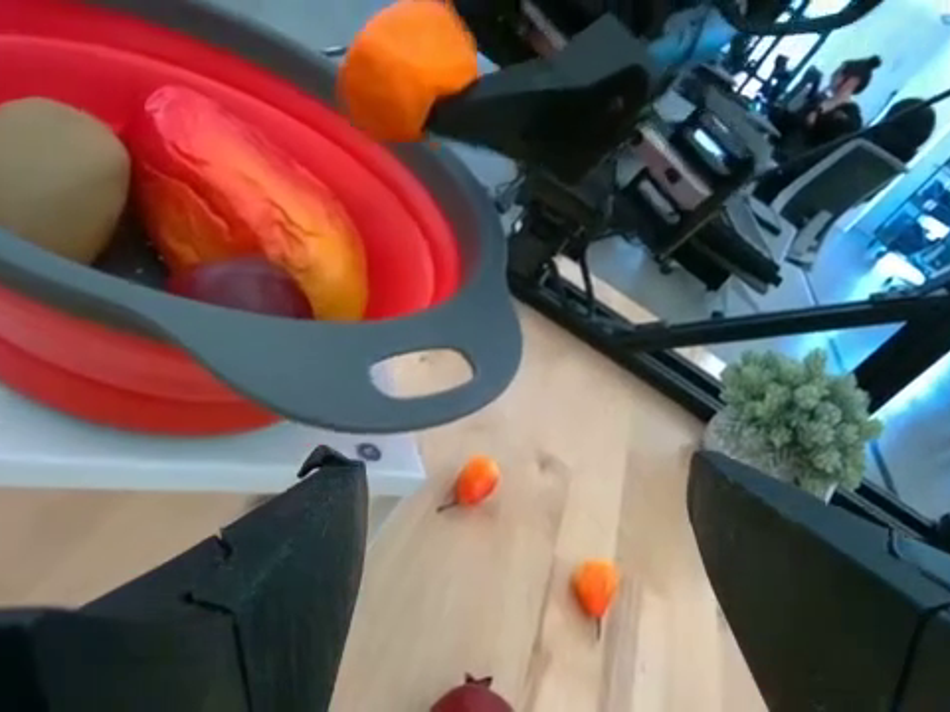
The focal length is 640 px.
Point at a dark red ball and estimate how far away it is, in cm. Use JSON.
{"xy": [234, 289], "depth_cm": 18.3}
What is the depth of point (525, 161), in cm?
23.8
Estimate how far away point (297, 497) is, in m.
0.087
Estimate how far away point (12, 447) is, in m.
0.173
